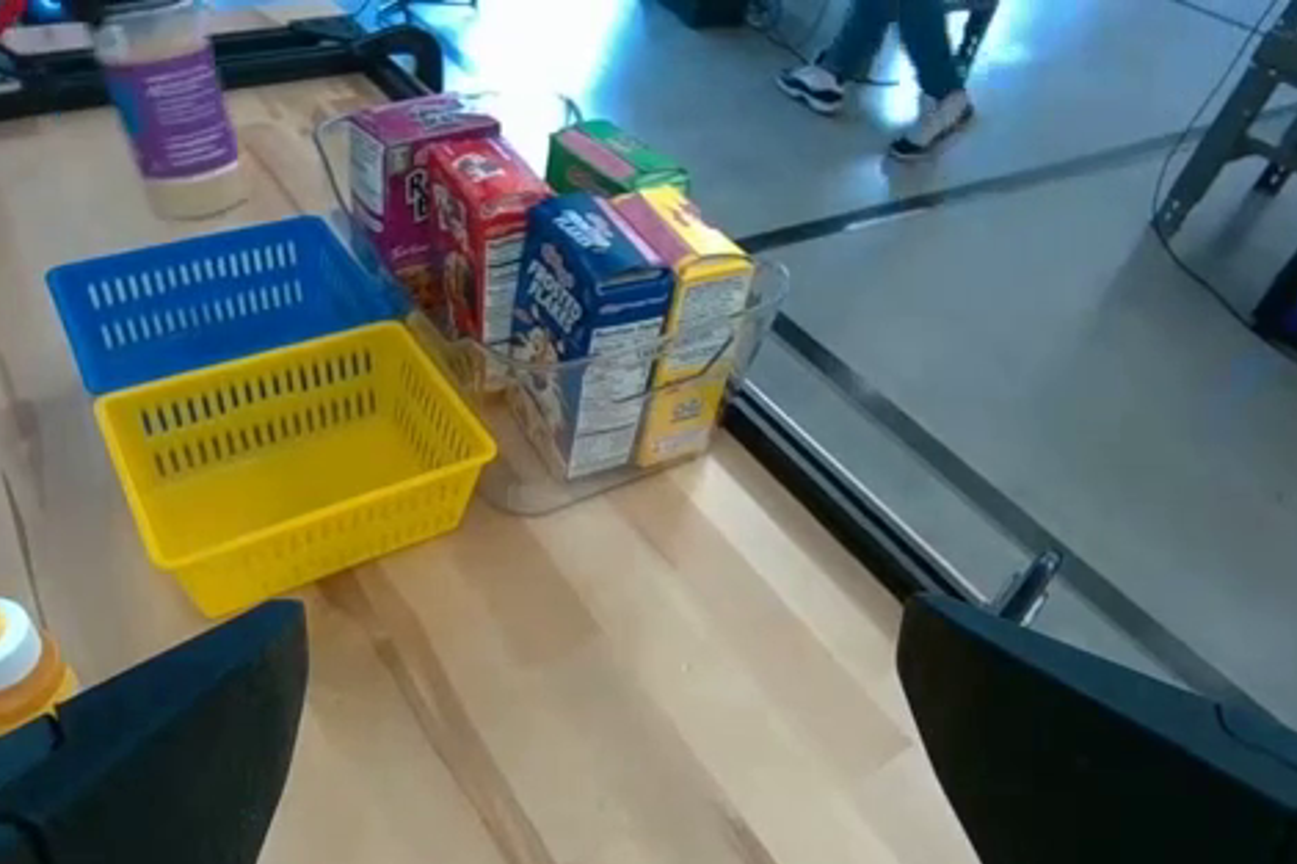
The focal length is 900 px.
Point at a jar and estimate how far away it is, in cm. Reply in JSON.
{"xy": [172, 100], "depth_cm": 38.3}
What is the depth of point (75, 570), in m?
0.408
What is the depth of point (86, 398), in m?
0.487
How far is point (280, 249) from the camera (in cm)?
52.2
